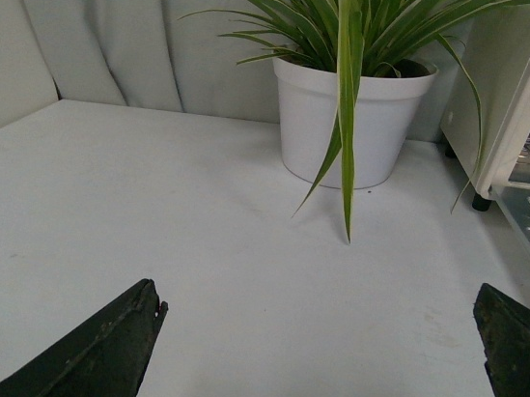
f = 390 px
Going 9 inches along the direction the fingers point: short of the oven @ 517,92 still?
yep
Is the oven @ 517,92 to the gripper's left or to its right?
Right, no doubt.
